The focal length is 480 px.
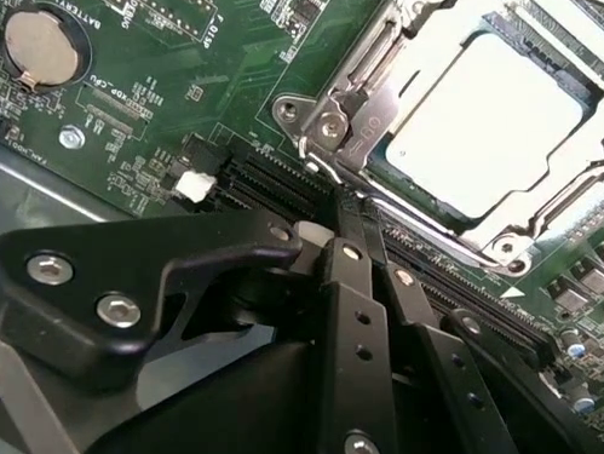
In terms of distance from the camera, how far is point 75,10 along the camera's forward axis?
0.134 metres

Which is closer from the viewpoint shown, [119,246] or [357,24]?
[119,246]

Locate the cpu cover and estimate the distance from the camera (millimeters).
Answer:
(369, 122), 135 millimeters

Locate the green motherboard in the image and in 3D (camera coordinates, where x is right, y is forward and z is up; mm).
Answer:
[156,32], at (-40, 135, 54)

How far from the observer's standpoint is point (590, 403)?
0.607 ft

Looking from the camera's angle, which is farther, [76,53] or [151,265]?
[76,53]

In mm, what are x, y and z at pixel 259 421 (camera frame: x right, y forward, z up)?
(-6, 68, -28)

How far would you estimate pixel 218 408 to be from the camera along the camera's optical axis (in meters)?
0.067

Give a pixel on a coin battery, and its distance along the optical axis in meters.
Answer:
(40, 44), 0.134 meters

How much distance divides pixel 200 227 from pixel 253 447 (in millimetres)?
48

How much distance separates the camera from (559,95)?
0.126m

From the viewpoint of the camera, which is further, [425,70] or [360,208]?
[360,208]

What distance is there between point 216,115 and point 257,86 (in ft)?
0.052

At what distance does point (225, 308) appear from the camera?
107 mm

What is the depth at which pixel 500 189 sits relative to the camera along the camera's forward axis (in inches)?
5.60

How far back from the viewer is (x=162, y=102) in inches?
5.73

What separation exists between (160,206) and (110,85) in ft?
0.135

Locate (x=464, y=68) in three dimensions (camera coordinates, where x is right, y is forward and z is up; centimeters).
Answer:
(4.2, 12.5, 4.1)

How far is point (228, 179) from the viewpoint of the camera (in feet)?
0.475

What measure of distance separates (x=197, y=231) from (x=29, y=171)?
9.3 cm
